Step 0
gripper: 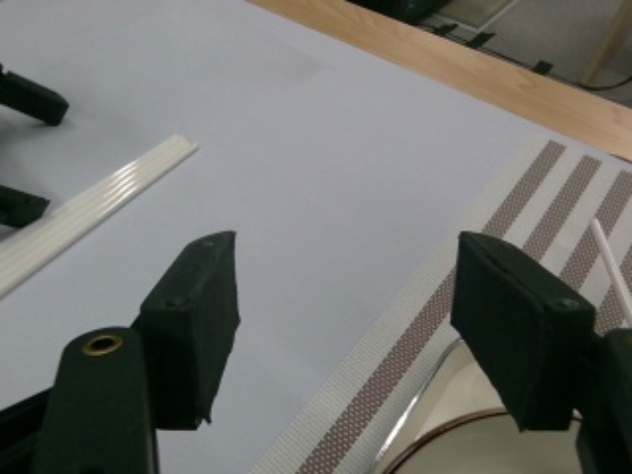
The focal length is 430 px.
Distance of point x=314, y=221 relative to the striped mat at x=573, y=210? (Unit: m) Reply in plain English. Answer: The actual distance between the striped mat at x=573, y=210 and point x=314, y=221 is close to 0.151 meters.
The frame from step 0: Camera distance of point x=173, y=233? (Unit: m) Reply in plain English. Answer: The z-distance from the camera to point x=173, y=233 is 0.246 meters.
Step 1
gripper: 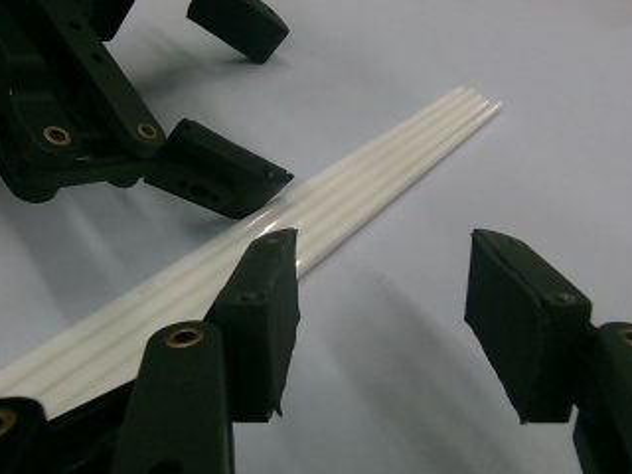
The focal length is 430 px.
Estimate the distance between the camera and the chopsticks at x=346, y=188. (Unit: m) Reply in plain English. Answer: Along the camera's viewing axis, the chopsticks at x=346, y=188 are 0.153 meters out.
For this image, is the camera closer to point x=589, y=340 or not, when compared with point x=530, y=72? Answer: Yes
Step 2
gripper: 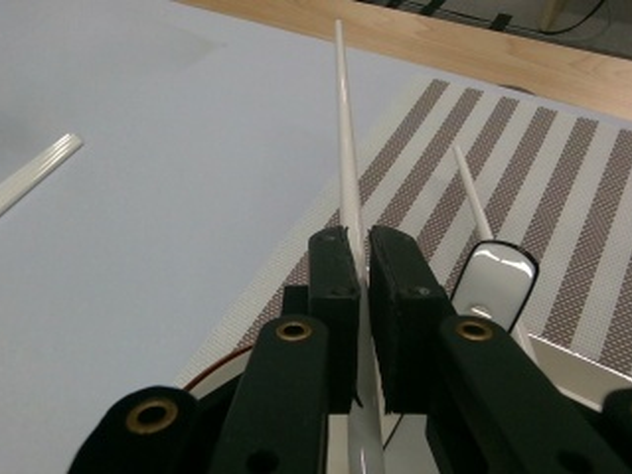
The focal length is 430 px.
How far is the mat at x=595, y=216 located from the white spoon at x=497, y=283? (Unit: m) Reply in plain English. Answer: The actual distance between the mat at x=595, y=216 and the white spoon at x=497, y=283 is close to 0.141 meters.
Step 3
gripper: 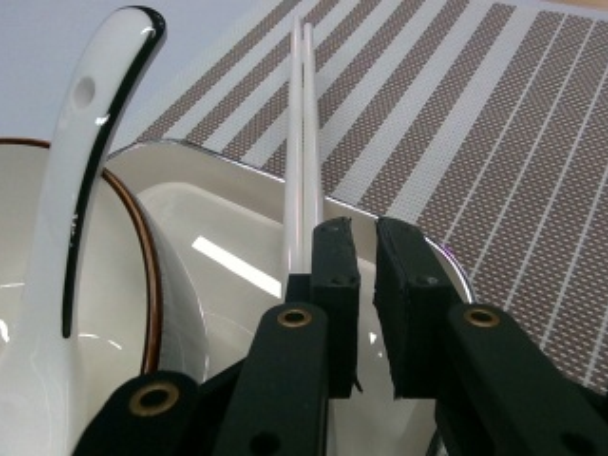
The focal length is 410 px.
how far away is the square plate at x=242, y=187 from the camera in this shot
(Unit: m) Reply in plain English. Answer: The camera sees the square plate at x=242, y=187 at a depth of 0.156 meters.
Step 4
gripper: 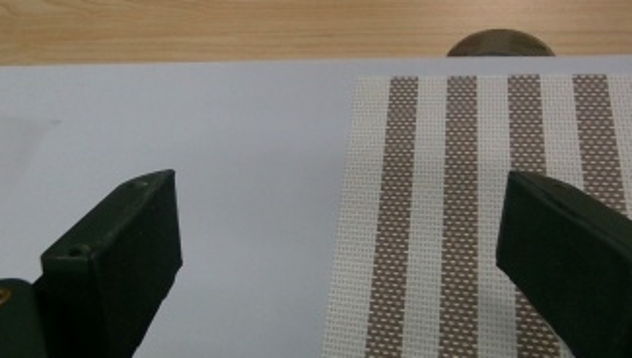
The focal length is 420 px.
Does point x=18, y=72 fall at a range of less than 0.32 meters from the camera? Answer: Yes
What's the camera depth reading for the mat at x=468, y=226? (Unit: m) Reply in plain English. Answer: Seen from the camera, the mat at x=468, y=226 lies at a depth of 0.147 meters.
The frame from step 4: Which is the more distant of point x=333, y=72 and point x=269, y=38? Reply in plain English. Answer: Between point x=333, y=72 and point x=269, y=38, the object deeper in the scene is point x=269, y=38.
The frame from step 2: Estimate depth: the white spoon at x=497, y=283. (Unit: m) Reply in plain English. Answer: Relative to the camera, the white spoon at x=497, y=283 sits at a depth of 0.106 meters.
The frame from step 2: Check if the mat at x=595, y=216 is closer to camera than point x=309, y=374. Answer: No
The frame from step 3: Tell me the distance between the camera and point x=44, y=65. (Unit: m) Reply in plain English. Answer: The range from the camera to point x=44, y=65 is 0.257 meters.
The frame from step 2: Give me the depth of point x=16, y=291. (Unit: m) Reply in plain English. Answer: The range from the camera to point x=16, y=291 is 0.230 meters.
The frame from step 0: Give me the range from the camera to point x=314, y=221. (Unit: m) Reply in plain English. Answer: Relative to the camera, point x=314, y=221 sits at a depth of 0.249 meters.
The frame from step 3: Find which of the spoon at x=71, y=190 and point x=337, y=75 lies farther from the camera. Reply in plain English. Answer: In terms of distance to the camera, between the spoon at x=71, y=190 and point x=337, y=75 the larger belongs to point x=337, y=75.
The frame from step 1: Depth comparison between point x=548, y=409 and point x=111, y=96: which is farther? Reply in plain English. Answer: Comparing point x=111, y=96 and point x=548, y=409, the more distant object is point x=111, y=96.
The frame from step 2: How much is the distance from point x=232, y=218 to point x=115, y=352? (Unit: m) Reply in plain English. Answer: Point x=115, y=352 lies at a distance from point x=232, y=218 of about 0.088 meters.
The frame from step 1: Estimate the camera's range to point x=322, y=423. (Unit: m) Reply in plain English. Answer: Looking through the camera, point x=322, y=423 is about 0.111 meters away.
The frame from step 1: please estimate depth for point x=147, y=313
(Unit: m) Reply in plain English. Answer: The estimated depth of point x=147, y=313 from the camera is 0.132 meters.
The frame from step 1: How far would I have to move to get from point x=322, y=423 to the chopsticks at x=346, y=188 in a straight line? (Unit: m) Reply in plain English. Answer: Between point x=322, y=423 and the chopsticks at x=346, y=188, the distance is 0.078 meters.
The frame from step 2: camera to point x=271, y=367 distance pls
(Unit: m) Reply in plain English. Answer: From the lens, point x=271, y=367 is about 0.062 meters away.
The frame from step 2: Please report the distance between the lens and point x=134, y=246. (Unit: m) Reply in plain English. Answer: The scene depth at point x=134, y=246 is 0.236 meters.
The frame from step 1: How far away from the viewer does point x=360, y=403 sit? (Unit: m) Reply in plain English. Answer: The camera sees point x=360, y=403 at a depth of 0.113 meters.
